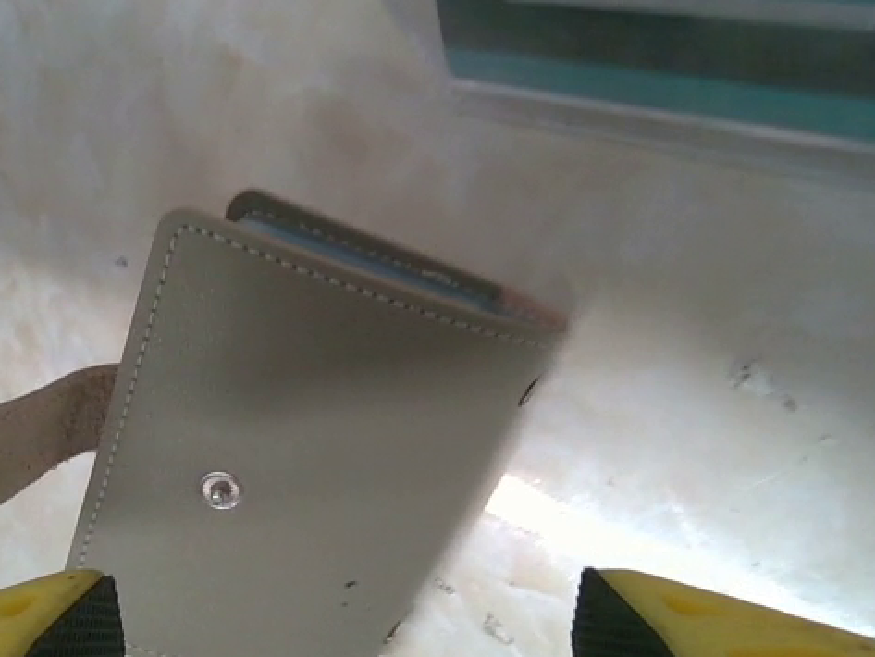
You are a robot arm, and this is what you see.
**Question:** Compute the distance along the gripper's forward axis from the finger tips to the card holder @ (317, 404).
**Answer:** 51 millimeters.

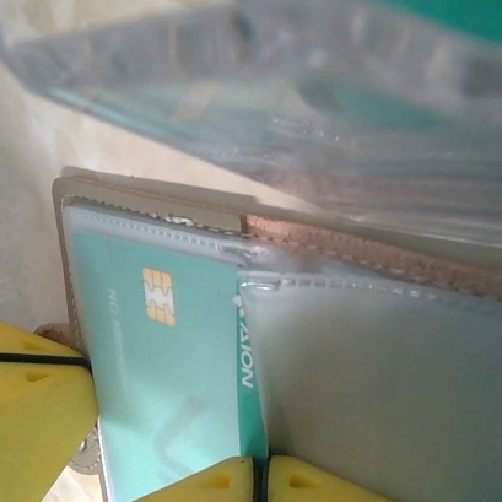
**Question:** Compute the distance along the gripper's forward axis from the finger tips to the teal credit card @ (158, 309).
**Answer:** 17 millimeters.

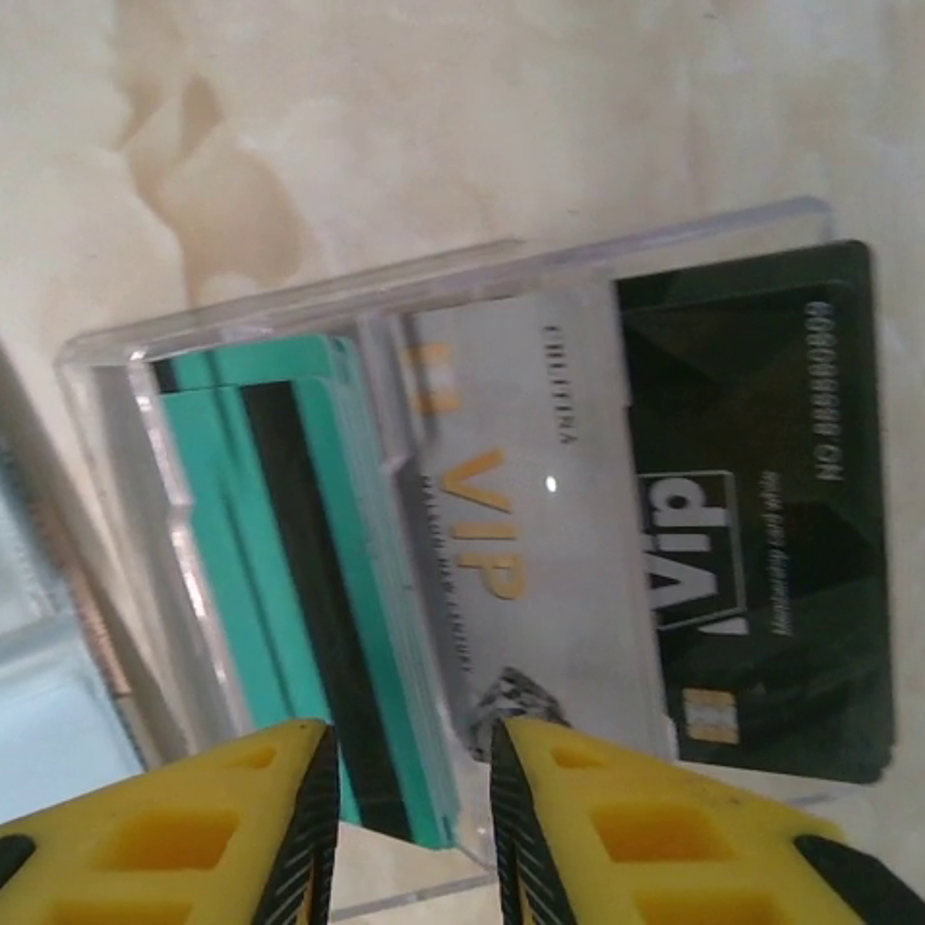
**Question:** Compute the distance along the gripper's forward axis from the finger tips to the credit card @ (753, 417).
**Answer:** 39 millimeters.

